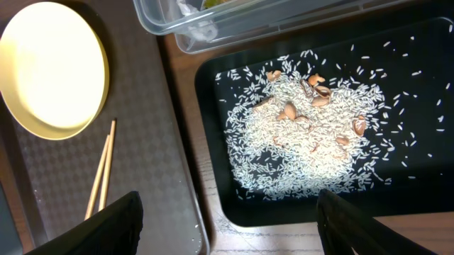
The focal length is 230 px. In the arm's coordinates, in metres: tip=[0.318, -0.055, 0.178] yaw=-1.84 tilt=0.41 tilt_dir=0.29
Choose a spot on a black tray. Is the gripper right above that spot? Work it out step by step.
Black tray: pixel (420, 195)
Spot straight below the gripper: (260, 142)
Gap right in the picture ≈ 0.165 m
Gap up in the picture ≈ -0.046 m
Picture right, in the arm's axes = (cos(yaw), sin(yaw)) = (cos(-1.84), sin(-1.84)) = (-0.266, -0.964)
Picture up, in the arm's axes = (-sin(yaw), cos(yaw)) = (0.964, -0.266)
Move = gap right × picture right + gap up × picture up = 0.165 × (-0.266, -0.964) + (-0.046) × (0.964, -0.266) = (-0.088, -0.147) m
Target = tip + move = (0.318, -0.055) + (-0.088, -0.147) = (0.230, -0.202) m
Distance to move = √((-0.088)² + (-0.147)²) = 0.171 m
Lined up (within 0.02 m)? 0.171 ≥ 0.02, so no
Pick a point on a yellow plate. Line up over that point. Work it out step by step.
Yellow plate: pixel (54, 67)
Spot straight below the gripper: (260, 142)
Gap right in the picture ≈ -0.299 m
Gap up in the picture ≈ 0.097 m
Picture right, in the arm's axes = (cos(yaw), sin(yaw)) = (cos(-1.84), sin(-1.84)) = (-0.266, -0.964)
Picture up, in the arm's axes = (-sin(yaw), cos(yaw)) = (0.964, -0.266)
Move = gap right × picture right + gap up × picture up = -0.299 × (-0.266, -0.964) + 0.097 × (0.964, -0.266) = (0.173, 0.262) m
Target = tip + move = (0.318, -0.055) + (0.173, 0.262) = (0.491, 0.207) m
Distance to move = √(0.173² + 0.262²) = 0.314 m
Lined up to begin with (within 0.02 m)? 0.314 ≥ 0.02, so no
